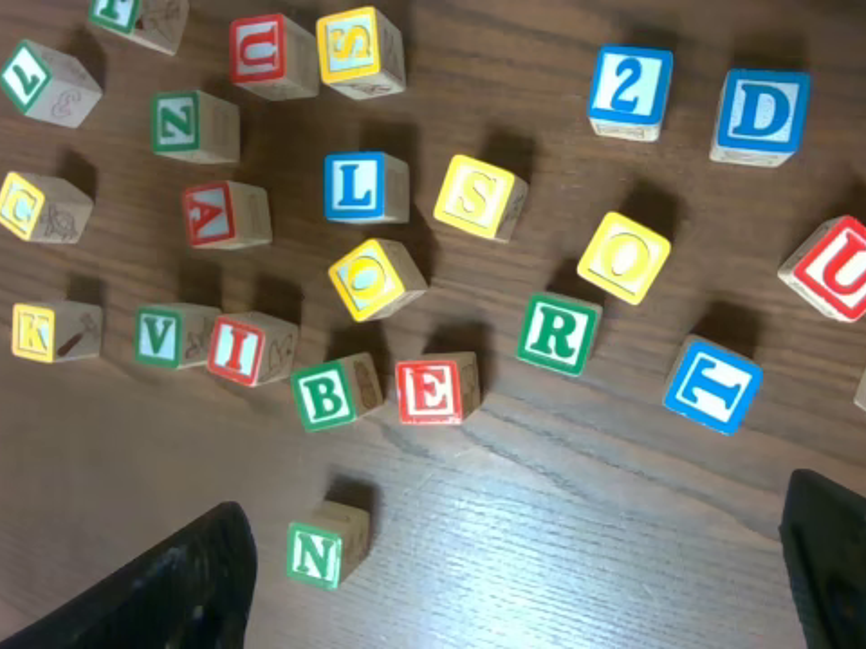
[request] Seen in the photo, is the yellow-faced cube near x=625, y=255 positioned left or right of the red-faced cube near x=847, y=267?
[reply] Left
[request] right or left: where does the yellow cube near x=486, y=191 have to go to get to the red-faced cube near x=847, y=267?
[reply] Right
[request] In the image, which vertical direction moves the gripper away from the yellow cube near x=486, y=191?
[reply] Down
